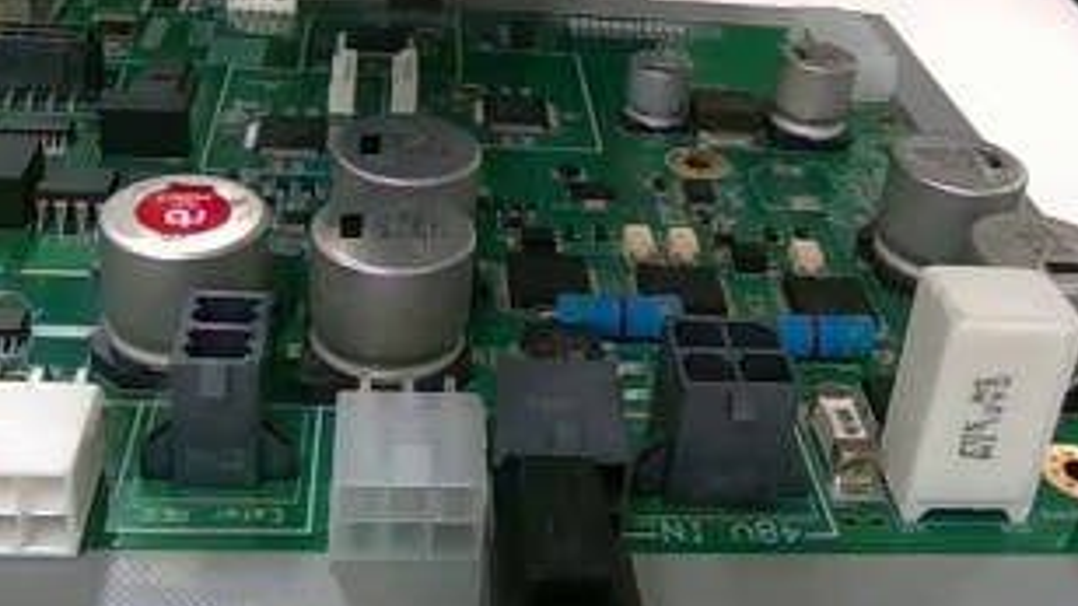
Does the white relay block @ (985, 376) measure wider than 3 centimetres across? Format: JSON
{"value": false}
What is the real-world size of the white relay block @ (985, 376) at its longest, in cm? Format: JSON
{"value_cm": 2.4}
